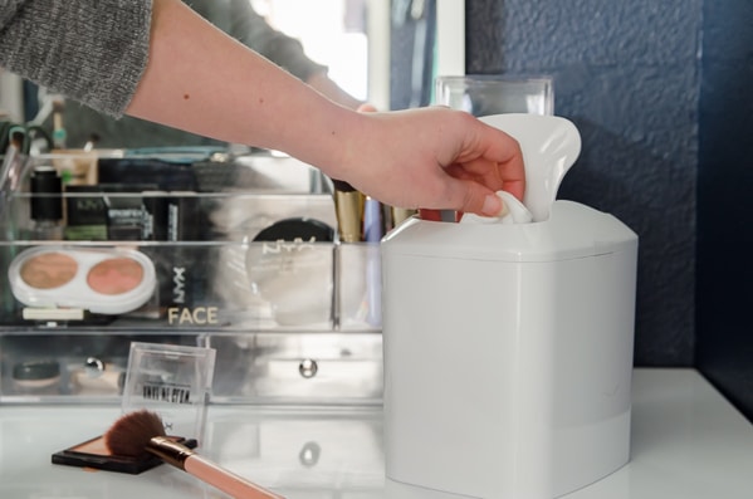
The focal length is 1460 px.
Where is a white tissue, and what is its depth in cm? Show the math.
Pixel: (507, 215)
Endpoints: (460, 220), (527, 209)
Size in pixels = sqrt((527 - 460)^2 + (220 - 209)^2) = 68 px
Physical size: about 4.2 cm
Distance = focal length * physical size / size in pixels = 1460 * 4.2 / 68 = 90.2 cm
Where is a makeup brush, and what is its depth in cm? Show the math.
Pixel: (348, 211)
Endpoints: (343, 181), (353, 241)
Size in pixels = sqrt((353 - 343)^2 + (241 - 181)^2) = 61 px
Physical size: about 4.5 cm
Distance = focal length * physical size / size in pixels = 1460 * 4.5 / 61 = 107.7 cm
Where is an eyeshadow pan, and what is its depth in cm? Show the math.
Pixel: (115, 275)
Endpoints: (87, 280), (142, 272)
Size in pixels = sqrt((142 - 87)^2 + (280 - 272)^2) = 56 px
Physical size: about 4.1 cm
Distance = focal length * physical size / size in pixels = 1460 * 4.1 / 56 = 106.9 cm
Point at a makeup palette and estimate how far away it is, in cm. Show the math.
Pixel: (83, 278)
Endpoints: (8, 275), (156, 280)
Size in pixels = sqrt((156 - 8)^2 + (280 - 275)^2) = 148 px
Physical size: about 10.9 cm
Distance = focal length * physical size / size in pixels = 1460 * 10.9 / 148 = 107.5 cm
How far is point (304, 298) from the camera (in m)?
1.067
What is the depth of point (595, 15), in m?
1.172
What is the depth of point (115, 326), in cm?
106.7
